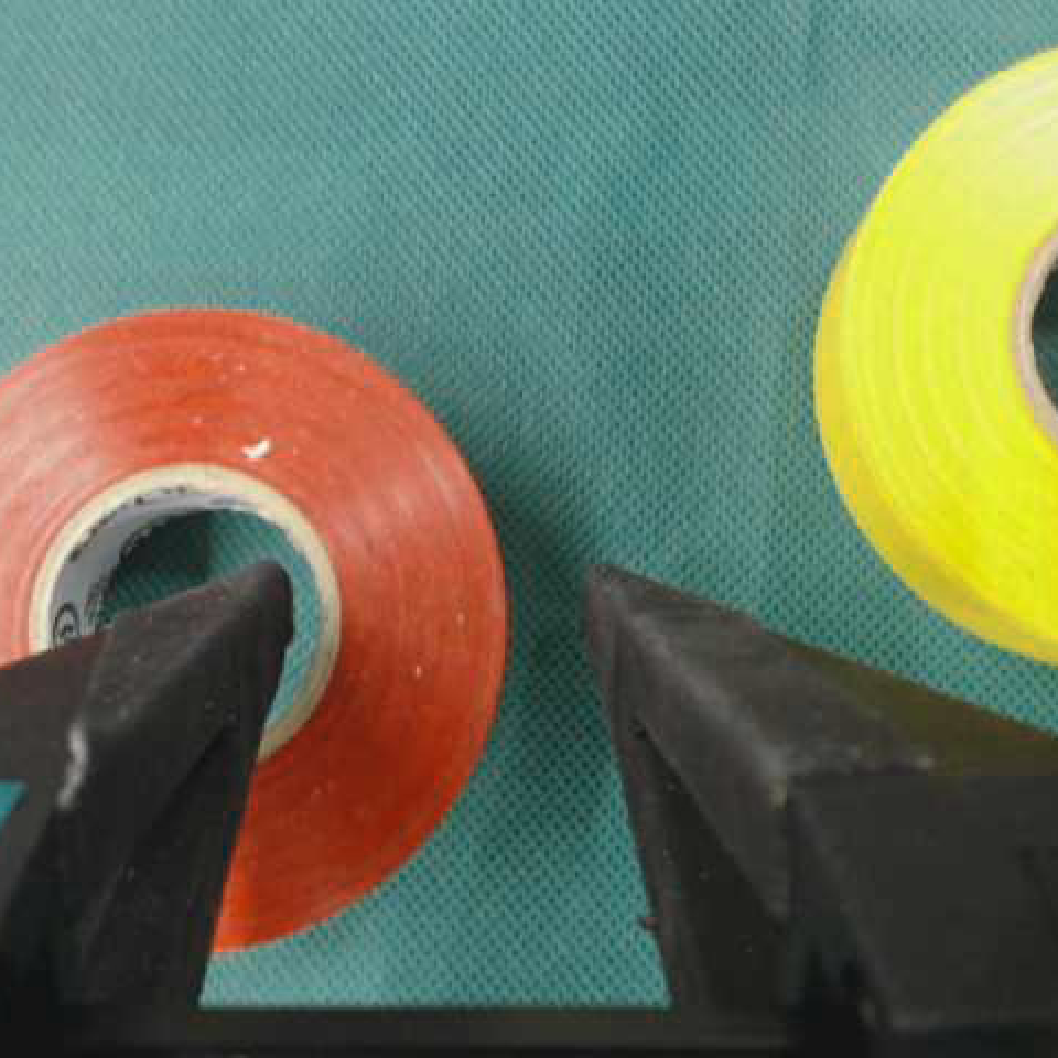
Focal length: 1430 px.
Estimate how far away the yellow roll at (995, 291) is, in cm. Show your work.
Physical span ≈ 6.6 cm
Endpoints: (995, 78), (995, 642)
Span in the image = 642 − 78 = 564 px
Distance from the camera = focal length × physical span ÷ span in the image = 1430 × 6.6 ÷ 564 = 16.7 cm
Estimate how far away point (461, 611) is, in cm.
16.2
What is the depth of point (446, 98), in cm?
19.0
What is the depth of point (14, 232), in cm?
19.1
